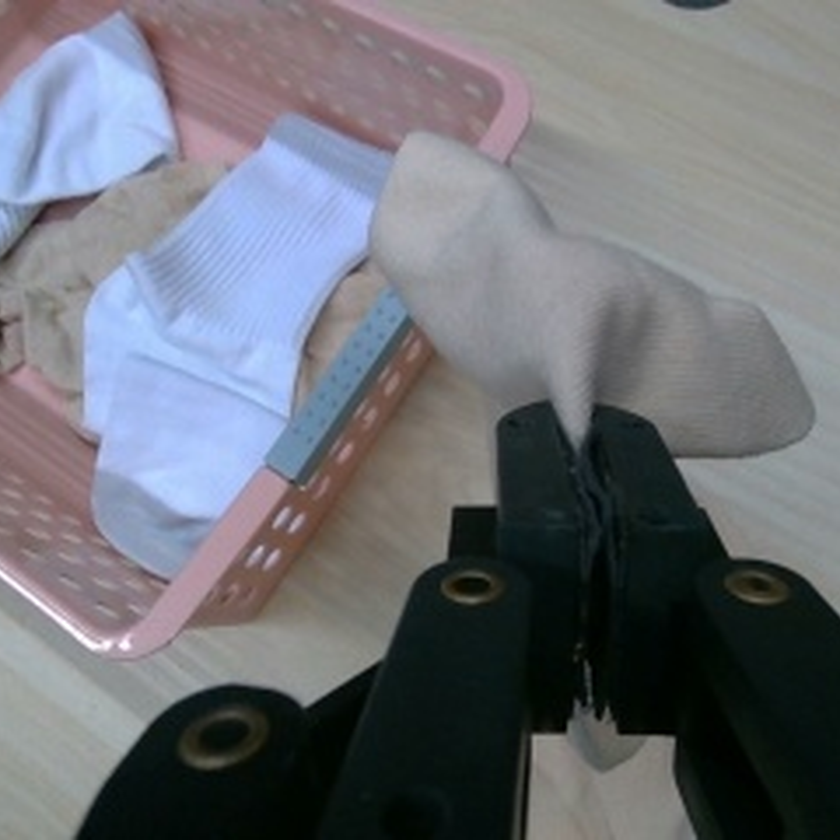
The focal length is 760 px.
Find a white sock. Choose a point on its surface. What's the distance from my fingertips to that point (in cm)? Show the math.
Where the fingertips would meet: pixel (562, 463), depth ≈ 11.2 cm
White sock: pixel (176, 463), depth ≈ 28.6 cm
Ahead = object depth − fingertip depth = 28.6 − 11.2 = 17.4 cm
Right of the fingertips ≈ -13.2 cm
Down from the fingertips ≈ 1.0 cm
Distance = √(ahead² + right² + down²) = √(17.4² + (-13.2)² + 1.0²) = 21.9 cm
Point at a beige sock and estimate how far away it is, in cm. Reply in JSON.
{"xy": [572, 327], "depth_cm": 11.5}
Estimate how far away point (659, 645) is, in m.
0.08
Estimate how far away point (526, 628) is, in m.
0.07
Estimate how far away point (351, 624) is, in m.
0.28
